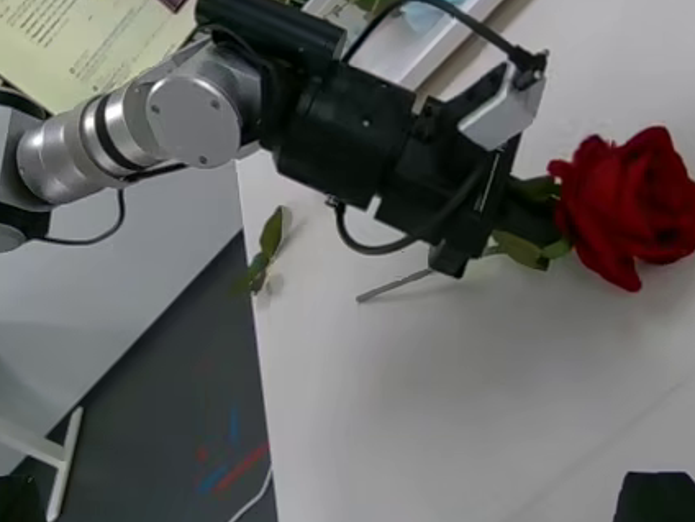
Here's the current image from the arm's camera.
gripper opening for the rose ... 78mm.
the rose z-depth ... 357mm.
